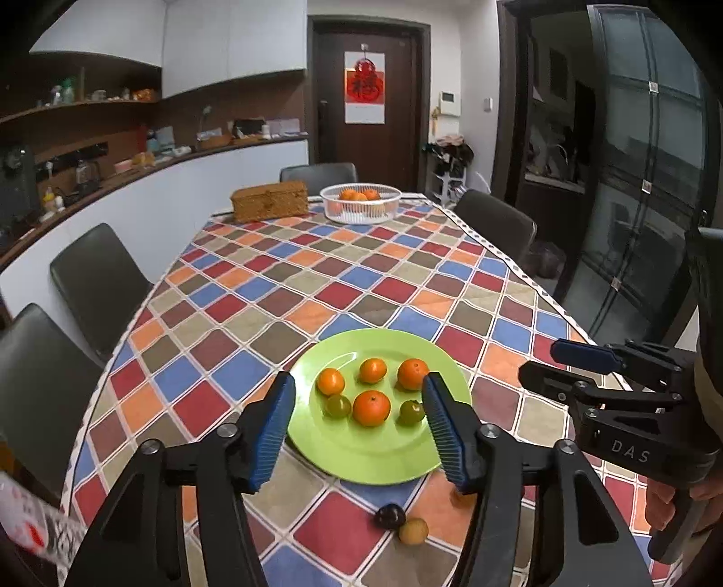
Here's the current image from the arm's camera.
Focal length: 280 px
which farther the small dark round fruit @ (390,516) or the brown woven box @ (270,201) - the brown woven box
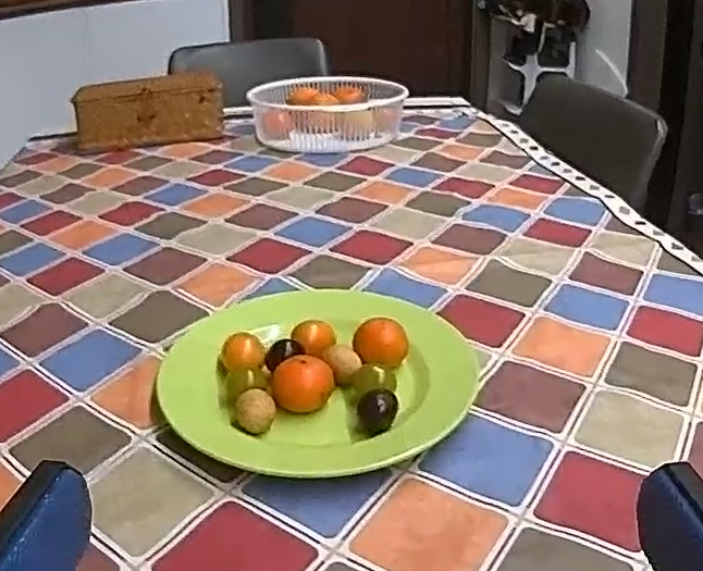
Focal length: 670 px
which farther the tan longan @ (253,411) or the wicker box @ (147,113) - the wicker box
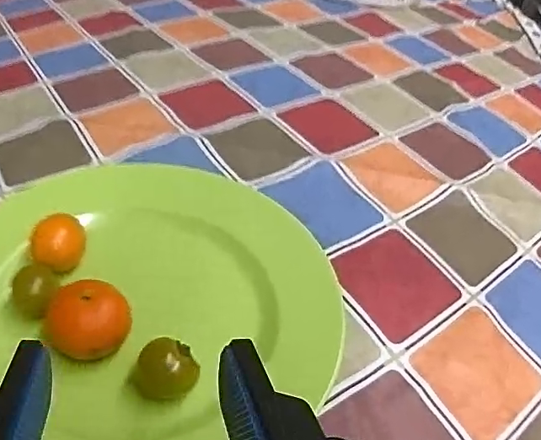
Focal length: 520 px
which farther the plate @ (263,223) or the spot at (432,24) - the spot at (432,24)
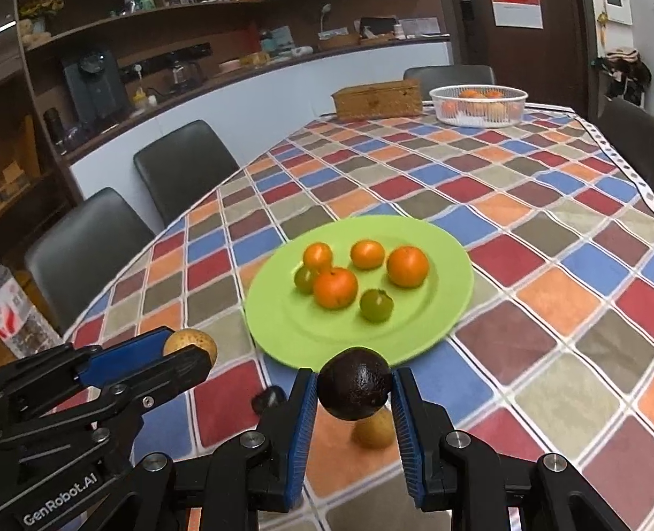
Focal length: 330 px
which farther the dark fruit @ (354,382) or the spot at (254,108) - the spot at (254,108)
